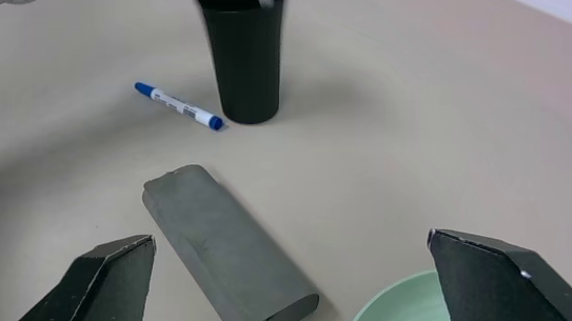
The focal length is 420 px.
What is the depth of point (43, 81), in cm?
47.9
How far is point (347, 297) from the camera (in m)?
0.27
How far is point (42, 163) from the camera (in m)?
0.38
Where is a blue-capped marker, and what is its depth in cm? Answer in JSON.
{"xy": [157, 95], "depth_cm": 43.3}
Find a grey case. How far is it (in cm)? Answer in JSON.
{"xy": [260, 293], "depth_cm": 25.0}
